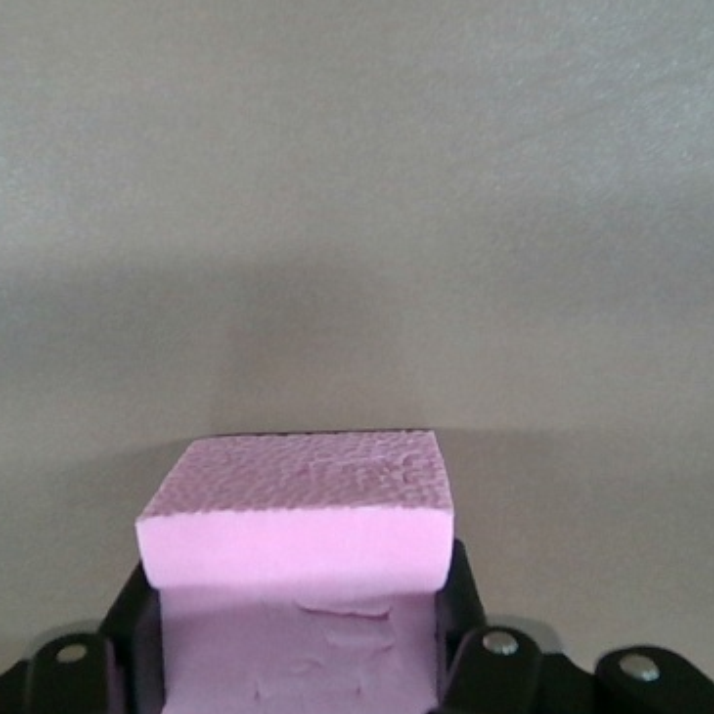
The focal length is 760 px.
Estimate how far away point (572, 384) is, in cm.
19.1
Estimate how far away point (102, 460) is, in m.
0.20
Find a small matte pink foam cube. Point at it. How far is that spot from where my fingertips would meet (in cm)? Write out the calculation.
Where the fingertips would meet: at (304, 576), depth ≈ 16.4 cm
Small matte pink foam cube: at (321, 513), depth ≈ 13.2 cm
Ahead = object depth − fingertip depth = 13.2 − 16.4 = -3.2 cm
Right of the fingertips ≈ 0.5 cm
Down from the fingertips ≈ -2.2 cm
Straight-line distance = √(ahead² + right² + down²) = √((-3.2)² + 0.5² + (-2.2)²) = 3.9 cm
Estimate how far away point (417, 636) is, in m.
0.13
